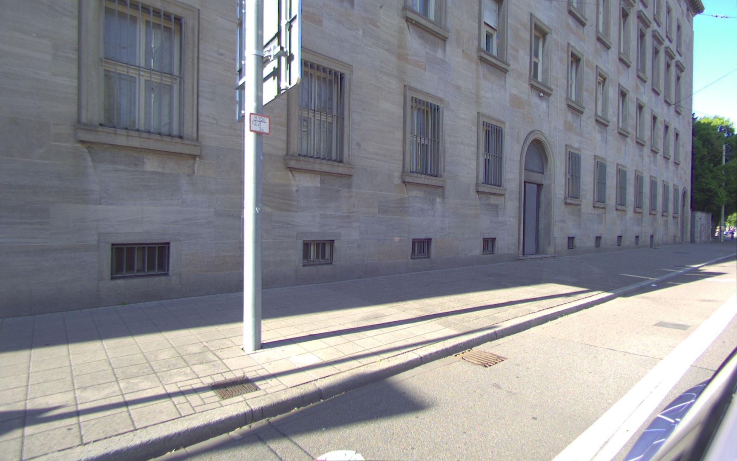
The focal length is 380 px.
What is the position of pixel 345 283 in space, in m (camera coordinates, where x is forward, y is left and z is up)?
(8.06, 0.38, -1.17)

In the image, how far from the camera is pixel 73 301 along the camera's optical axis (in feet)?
17.8

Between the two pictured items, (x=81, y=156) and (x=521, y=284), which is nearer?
(x=81, y=156)

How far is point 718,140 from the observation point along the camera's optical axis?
43803 millimetres

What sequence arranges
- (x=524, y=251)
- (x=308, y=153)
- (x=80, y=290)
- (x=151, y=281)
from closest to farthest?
(x=80, y=290) → (x=151, y=281) → (x=308, y=153) → (x=524, y=251)

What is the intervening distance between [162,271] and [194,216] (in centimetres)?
102

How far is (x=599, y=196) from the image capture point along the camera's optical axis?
18.7 m

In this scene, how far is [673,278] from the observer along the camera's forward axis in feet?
37.7

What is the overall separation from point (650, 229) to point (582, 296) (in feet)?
72.0

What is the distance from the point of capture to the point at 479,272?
10181 mm

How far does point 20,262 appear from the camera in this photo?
16.7 ft

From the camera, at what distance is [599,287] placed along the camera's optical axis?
8.91m

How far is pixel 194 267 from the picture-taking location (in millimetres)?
6517

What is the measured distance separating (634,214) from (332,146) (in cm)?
2181

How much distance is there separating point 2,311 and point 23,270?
0.54 meters

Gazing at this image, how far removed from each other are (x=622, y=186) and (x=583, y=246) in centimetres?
620

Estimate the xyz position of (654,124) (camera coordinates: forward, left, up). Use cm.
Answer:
(2479, -1892, 637)

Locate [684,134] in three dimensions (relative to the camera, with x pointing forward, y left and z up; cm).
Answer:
(3014, -2536, 696)

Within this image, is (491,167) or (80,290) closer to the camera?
(80,290)

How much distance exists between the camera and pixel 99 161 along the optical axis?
5.64m

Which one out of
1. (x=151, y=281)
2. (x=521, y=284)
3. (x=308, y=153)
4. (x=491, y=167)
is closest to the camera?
(x=151, y=281)

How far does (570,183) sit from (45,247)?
1748cm

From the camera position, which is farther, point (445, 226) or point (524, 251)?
point (524, 251)
